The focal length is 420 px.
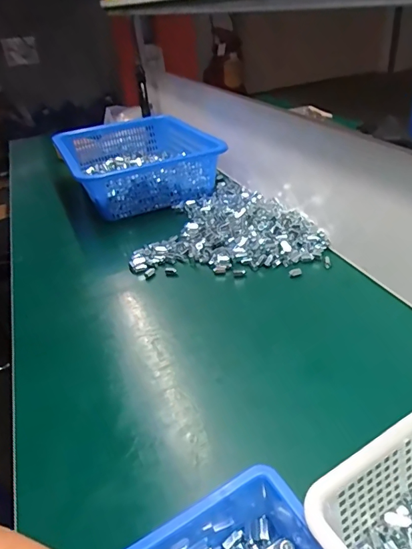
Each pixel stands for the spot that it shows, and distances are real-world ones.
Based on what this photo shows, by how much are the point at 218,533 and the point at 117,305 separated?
0.40 m

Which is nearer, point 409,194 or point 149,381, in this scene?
point 149,381

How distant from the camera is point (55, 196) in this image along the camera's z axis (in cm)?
125.3

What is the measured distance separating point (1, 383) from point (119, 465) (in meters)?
1.34

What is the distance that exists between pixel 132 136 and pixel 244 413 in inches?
38.40

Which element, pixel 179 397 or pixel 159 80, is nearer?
pixel 179 397

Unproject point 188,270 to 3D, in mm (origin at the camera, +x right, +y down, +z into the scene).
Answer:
(-32, -8, 778)

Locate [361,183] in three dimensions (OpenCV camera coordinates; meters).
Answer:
(0.269, -0.158, 0.725)

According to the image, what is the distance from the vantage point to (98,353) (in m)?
0.61

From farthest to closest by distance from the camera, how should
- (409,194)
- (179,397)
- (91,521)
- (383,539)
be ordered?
1. (409,194)
2. (179,397)
3. (91,521)
4. (383,539)

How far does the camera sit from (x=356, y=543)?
1.202 feet

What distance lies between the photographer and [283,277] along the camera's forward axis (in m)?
0.73

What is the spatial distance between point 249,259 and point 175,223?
27.4 centimetres

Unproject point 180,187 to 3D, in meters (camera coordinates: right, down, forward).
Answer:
(-0.060, -0.205, 0.991)

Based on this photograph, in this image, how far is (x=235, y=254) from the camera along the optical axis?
0.78m

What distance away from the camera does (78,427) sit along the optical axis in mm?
517

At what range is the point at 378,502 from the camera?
37.7cm

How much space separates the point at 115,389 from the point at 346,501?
0.31 meters

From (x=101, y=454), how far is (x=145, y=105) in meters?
1.30

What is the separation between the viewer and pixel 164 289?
74.2 cm

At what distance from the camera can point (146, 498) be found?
43.2 cm

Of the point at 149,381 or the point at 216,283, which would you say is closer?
the point at 149,381

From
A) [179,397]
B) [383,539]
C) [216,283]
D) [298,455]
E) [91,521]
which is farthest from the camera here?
[216,283]
